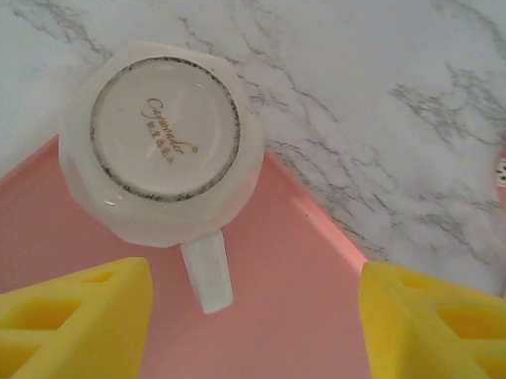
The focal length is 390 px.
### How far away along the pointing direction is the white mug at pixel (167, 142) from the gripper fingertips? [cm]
3.9

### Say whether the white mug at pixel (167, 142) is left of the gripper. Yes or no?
Yes.

